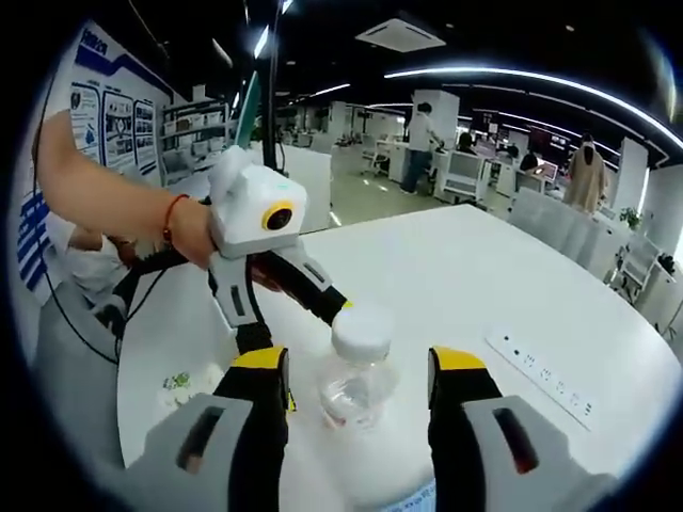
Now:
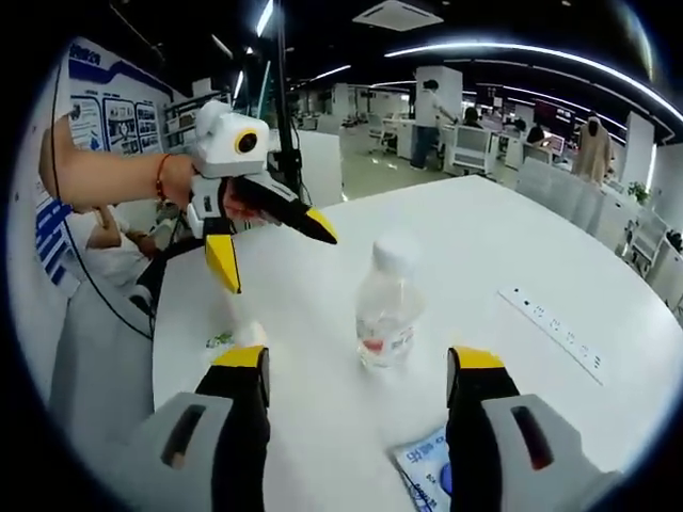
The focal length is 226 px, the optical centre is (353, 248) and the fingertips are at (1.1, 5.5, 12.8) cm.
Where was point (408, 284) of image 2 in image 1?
[378, 368]
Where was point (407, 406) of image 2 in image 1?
[378, 470]
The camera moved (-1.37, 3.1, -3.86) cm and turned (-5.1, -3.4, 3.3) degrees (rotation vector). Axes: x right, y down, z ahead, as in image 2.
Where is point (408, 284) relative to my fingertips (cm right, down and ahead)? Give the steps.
Match in image 1: (378, 368)
Lens distortion: too large to triangulate
Estimated depth ≈ 15.9 cm
Right of the camera = (x − centre x) × depth ÷ focal length = (408 − 353) × 15.9 ÷ 226 = 3.9 cm
Down from the camera = (y − centre y) × depth ÷ focal length = (284 − 248) × 15.9 ÷ 226 = 2.5 cm
Offset = (right, down, depth) − fingertips = (3.9, 2.5, 15.9) − (1.1, 5.5, 12.8) = (2.8, -3.0, 3.1) cm
If I closed now, would that point be between the fingertips? no
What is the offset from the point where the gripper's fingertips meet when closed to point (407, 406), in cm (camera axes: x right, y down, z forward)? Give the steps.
Match in image 1: (378, 470)
Lens distortion: too large to triangulate
Estimated depth ≈ 19.9 cm
Right of the camera ≈ 5.9 cm
Down from the camera ≈ 17.5 cm
Offset = (right, down, depth) − fingertips = (5.9, 17.5, 19.9) − (1.1, 5.5, 12.8) = (4.8, 12.0, 7.1) cm
If I closed now, would that point be between the fingertips? no
